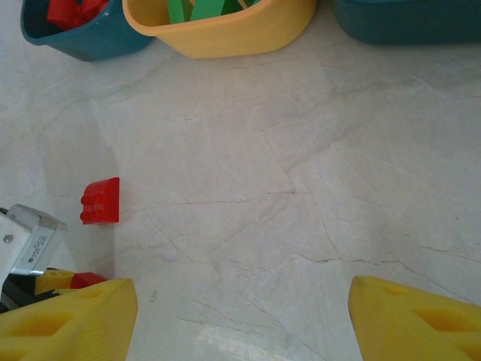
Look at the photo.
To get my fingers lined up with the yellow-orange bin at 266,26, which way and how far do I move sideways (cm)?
right 1.8 cm
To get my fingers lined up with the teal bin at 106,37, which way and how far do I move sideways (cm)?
left 13.0 cm
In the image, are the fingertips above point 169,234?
no
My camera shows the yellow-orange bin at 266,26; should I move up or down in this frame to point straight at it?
up
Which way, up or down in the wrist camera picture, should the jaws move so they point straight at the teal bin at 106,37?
up
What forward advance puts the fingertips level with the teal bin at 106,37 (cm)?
25.0 cm
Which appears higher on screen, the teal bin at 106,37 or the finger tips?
the teal bin at 106,37
